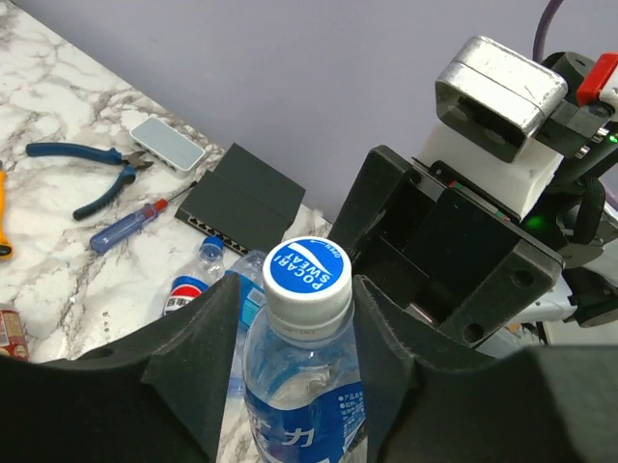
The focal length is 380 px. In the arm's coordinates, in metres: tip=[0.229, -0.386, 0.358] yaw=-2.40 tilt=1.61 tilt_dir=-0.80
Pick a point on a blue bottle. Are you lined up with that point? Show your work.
Blue bottle: at (307, 386)
Where the gripper would land if lowered straight down: (295, 284)
Error right in the picture ≈ 0.011 m
Error up in the picture ≈ -0.035 m
Picture right, in the arm's axes = (cos(yaw), sin(yaw)) = (cos(-2.40), sin(-2.40)) = (-0.737, -0.675)
Picture up, in the arm's axes = (-sin(yaw), cos(yaw)) = (0.675, -0.737)
Move = error right * picture right + error up * picture up = 0.011 * (-0.737, -0.675) + (-0.035) * (0.675, -0.737) = (-0.032, 0.018) m
Target = tip + move = (0.229, -0.386) + (-0.032, 0.018) = (0.197, -0.368) m
Distance to move = sqrt((-0.032)^2 + 0.018^2) = 0.037 m
Lined up (within 0.02 m)? 0.037 >= 0.02, so no
